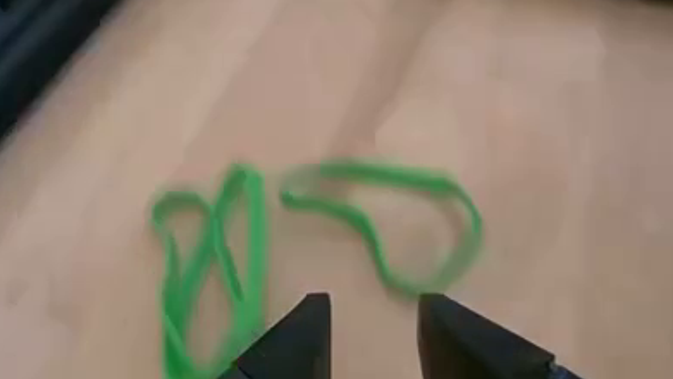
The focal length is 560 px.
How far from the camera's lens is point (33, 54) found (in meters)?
0.206

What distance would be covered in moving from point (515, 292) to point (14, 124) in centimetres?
18.3

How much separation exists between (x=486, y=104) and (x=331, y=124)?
61 millimetres

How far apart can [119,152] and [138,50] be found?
0.054m

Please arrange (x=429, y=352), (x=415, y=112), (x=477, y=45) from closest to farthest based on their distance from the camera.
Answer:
(x=429, y=352), (x=415, y=112), (x=477, y=45)

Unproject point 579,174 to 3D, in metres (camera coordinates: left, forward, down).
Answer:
(-0.086, 0.200, -0.005)

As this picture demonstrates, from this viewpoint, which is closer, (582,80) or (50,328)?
(50,328)

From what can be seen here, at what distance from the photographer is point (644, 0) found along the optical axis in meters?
0.264

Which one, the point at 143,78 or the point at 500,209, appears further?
the point at 143,78

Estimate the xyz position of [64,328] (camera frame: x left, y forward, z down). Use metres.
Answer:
(0.079, 0.157, 0.040)

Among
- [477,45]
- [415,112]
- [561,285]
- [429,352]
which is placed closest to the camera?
[429,352]

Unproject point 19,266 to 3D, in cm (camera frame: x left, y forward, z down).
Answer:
(9.8, 16.8, 2.4)

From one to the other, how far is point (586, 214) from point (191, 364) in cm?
13.7

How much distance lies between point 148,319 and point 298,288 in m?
0.045

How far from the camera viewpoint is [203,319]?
16.0 centimetres

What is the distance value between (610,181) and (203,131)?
0.146m

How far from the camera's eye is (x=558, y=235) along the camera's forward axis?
185 millimetres

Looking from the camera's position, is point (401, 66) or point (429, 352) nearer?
point (429, 352)

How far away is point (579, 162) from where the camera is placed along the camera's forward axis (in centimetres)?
20.4

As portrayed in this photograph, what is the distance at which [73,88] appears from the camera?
21.4 cm

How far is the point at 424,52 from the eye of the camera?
236mm

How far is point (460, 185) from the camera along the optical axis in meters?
0.195

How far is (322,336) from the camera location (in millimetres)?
84
